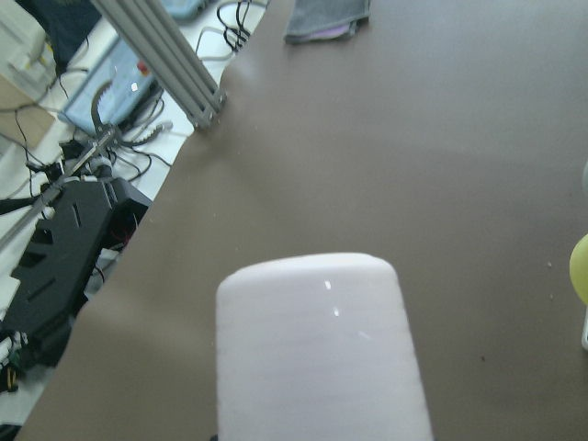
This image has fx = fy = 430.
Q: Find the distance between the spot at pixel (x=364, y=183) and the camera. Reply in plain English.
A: Maybe 56.2 cm.
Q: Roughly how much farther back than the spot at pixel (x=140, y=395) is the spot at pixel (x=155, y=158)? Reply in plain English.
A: Looks like 42.8 cm.
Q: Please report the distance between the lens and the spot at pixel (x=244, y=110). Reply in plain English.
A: The spot at pixel (x=244, y=110) sits about 75.2 cm away.
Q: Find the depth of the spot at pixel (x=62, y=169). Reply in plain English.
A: Close to 105.5 cm.
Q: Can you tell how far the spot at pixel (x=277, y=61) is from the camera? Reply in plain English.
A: 79.0 cm from the camera.
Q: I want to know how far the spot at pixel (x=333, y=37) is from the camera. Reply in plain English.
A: 75.1 cm or so.
